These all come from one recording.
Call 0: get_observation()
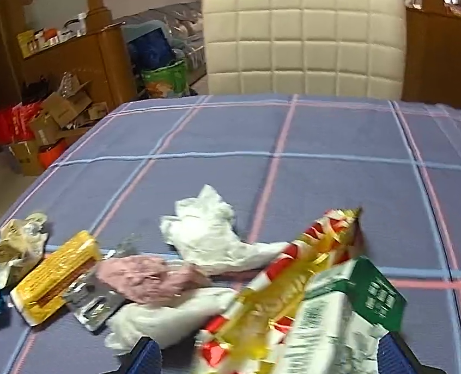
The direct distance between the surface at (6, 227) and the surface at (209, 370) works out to 0.25 m.
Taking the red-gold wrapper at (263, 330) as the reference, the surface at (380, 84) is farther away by 0.41 m.
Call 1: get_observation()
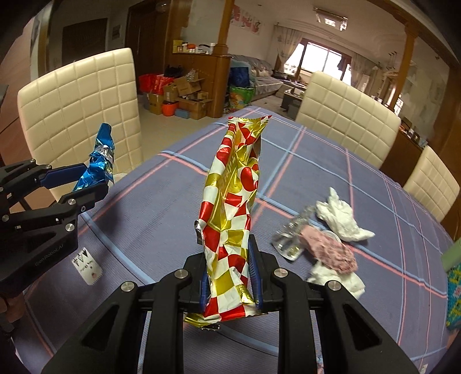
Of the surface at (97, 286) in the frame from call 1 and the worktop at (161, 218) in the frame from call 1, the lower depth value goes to the surface at (97, 286) in the frame from call 1.
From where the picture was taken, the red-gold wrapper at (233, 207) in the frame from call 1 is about 0.12 m away.
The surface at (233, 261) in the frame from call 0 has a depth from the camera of 0.22 m.
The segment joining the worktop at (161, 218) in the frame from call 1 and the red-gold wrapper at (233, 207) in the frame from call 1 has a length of 0.11 m.
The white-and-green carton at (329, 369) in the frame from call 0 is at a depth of 0.11 m.
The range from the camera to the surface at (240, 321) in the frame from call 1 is 0.13 m.
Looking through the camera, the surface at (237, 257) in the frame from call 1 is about 0.10 m away.
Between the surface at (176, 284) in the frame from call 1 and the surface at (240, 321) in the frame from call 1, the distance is 0.10 m.
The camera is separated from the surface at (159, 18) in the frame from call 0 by 3.86 m.
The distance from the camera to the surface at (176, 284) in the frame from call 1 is 0.07 m.
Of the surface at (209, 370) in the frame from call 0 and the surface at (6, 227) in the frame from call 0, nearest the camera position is the surface at (209, 370) in the frame from call 0.
